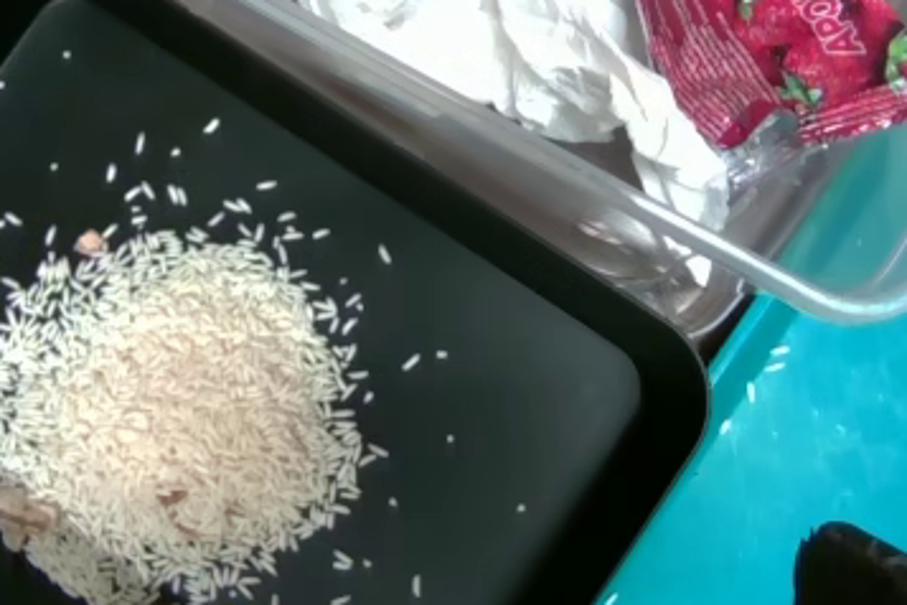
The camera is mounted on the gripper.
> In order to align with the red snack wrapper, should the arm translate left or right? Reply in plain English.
It's right for the red snack wrapper.
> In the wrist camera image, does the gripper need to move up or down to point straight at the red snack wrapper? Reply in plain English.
Up, in the image.
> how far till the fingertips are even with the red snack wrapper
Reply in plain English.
I'd say 143 millimetres.
